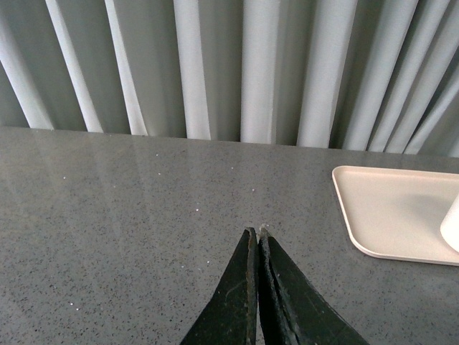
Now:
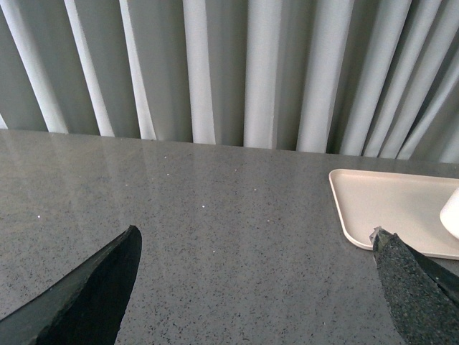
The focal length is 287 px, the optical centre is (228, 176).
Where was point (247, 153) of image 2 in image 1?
[245, 149]
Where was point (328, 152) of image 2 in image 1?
[330, 146]
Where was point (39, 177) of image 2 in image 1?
[20, 178]
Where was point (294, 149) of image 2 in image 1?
[294, 143]
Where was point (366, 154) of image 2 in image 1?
[372, 149]
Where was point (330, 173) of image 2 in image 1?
[333, 170]
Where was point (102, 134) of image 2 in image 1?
[89, 130]
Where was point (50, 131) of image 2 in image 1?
[34, 127]
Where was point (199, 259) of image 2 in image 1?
[191, 272]
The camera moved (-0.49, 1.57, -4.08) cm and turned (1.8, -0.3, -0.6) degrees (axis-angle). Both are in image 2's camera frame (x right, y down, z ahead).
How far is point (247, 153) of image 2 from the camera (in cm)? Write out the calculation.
Same point in image 1: (245, 149)
Lens distortion: small
Corrected for the turn = (245, 149) rotated by (-1.8, 0.3, 0.6) degrees = (247, 158)
Parallax in y = 158 - 153 = 5 px, too small to triangulate
Estimated depth: about 68.6 cm
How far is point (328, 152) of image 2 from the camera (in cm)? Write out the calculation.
Same point in image 1: (330, 146)
Lens distortion: small
Corrected for the turn = (330, 146) rotated by (-1.8, 0.3, 0.6) degrees = (332, 156)
Parallax in x = 332 - 328 = 4 px, too small to triangulate
Estimated depth: about 72.9 cm
